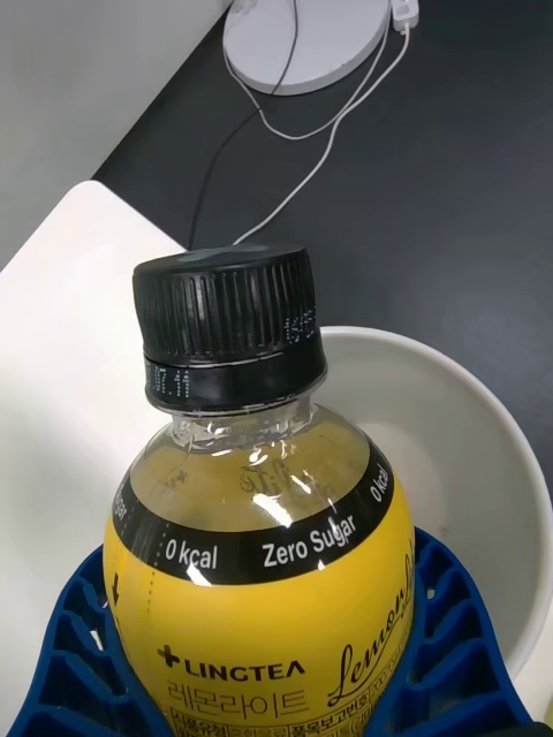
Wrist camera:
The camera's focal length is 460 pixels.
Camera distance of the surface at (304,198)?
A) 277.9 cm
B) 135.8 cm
B
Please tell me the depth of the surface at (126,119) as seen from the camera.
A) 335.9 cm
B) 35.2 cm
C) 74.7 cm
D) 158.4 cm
D
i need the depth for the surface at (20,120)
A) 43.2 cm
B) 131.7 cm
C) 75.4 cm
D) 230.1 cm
B
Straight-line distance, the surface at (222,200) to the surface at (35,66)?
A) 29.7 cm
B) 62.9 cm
B
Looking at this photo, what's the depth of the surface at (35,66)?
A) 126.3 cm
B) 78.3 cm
A
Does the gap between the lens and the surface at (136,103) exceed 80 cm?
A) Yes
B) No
A
